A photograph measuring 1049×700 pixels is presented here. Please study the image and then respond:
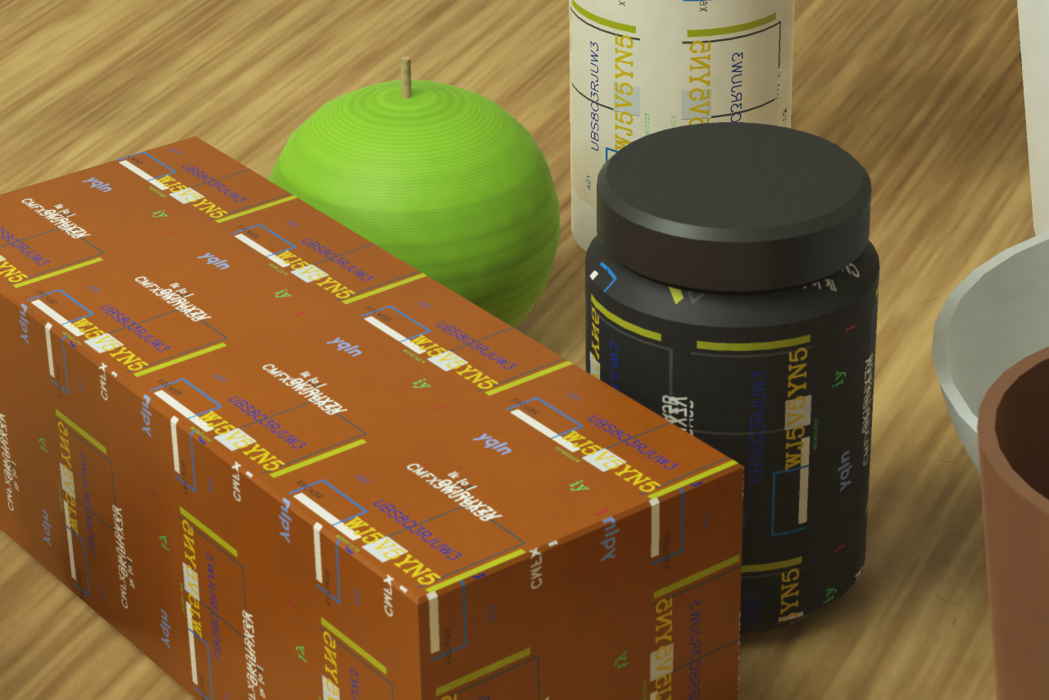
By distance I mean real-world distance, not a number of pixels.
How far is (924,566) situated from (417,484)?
0.150 metres

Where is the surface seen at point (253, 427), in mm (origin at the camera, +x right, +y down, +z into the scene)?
(-54, 15, 560)

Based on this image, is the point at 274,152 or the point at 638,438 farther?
the point at 274,152

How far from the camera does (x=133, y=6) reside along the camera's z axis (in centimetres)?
95.1

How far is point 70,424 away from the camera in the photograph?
0.606 meters

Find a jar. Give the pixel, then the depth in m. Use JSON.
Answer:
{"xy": [749, 334], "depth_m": 0.574}

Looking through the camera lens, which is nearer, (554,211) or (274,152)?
(554,211)

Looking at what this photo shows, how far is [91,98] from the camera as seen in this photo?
88.2 centimetres

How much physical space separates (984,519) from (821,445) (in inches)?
4.01

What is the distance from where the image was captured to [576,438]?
55.4cm

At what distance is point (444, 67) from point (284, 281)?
29.5 cm

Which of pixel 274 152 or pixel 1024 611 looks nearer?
pixel 1024 611

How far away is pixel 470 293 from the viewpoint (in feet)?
2.267

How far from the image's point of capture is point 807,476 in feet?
1.950

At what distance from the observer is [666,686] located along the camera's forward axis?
55.6 centimetres

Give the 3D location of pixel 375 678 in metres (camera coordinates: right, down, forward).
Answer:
(-0.028, 0.061, 0.526)

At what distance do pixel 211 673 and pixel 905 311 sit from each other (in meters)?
0.245

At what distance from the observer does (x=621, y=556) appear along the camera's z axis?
0.533m
